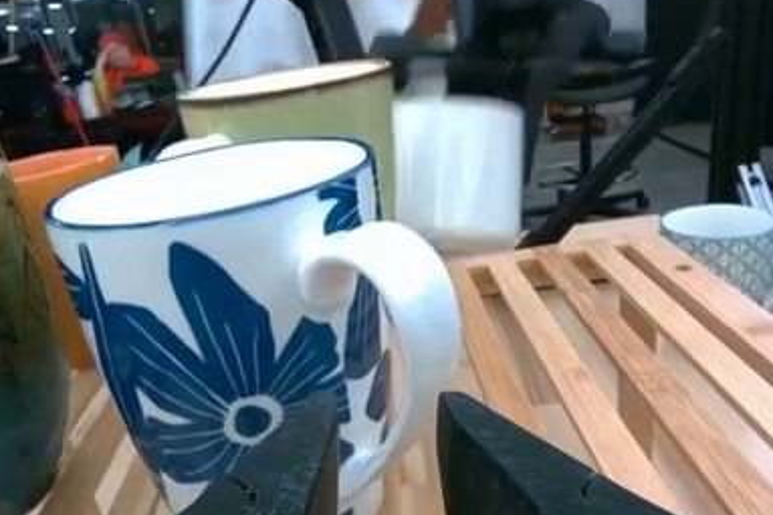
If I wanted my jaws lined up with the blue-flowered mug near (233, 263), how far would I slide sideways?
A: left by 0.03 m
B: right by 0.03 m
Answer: A
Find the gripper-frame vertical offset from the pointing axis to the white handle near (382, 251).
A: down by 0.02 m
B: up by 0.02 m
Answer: B
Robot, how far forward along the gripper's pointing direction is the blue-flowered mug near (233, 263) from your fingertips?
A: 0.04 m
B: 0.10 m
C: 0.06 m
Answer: A
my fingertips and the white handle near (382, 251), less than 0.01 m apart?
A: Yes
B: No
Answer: B
